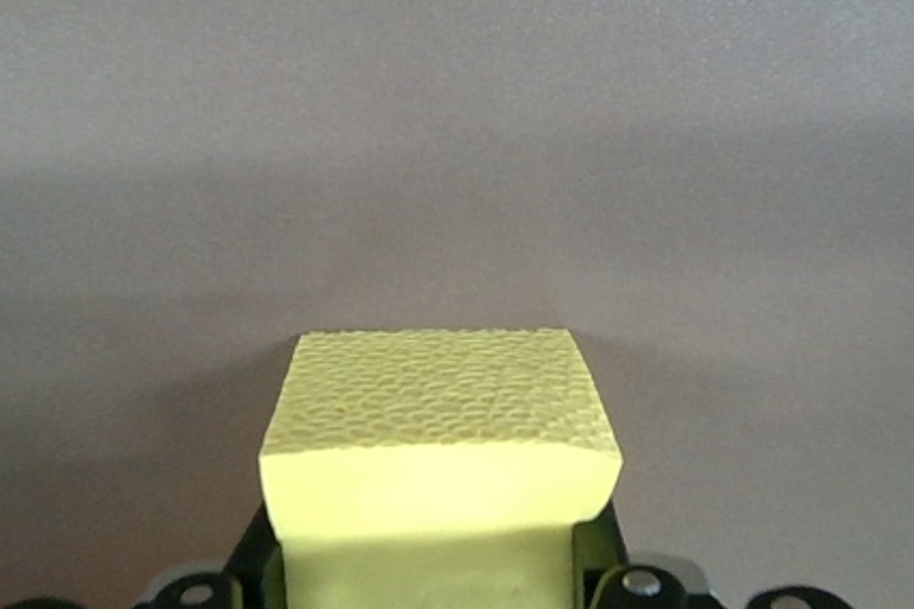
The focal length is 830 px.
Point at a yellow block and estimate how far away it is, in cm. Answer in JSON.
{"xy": [434, 462], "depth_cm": 12.4}
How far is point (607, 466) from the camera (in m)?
0.128
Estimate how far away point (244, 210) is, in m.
0.178
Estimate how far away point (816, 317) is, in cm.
19.5
